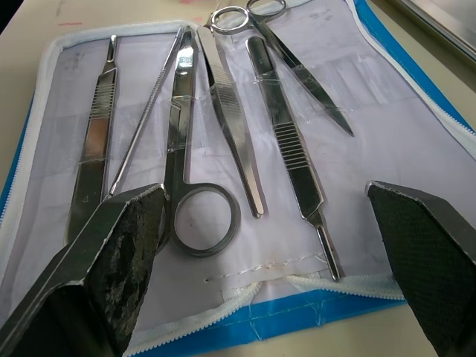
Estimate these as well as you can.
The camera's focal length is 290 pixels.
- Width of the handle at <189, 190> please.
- 0.024 m
